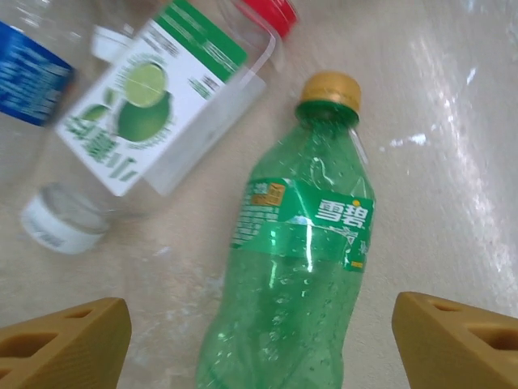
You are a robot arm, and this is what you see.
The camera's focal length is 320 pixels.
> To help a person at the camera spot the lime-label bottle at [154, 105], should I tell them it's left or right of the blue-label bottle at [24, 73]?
right
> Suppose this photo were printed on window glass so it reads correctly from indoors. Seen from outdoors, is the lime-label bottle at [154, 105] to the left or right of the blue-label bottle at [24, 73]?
left
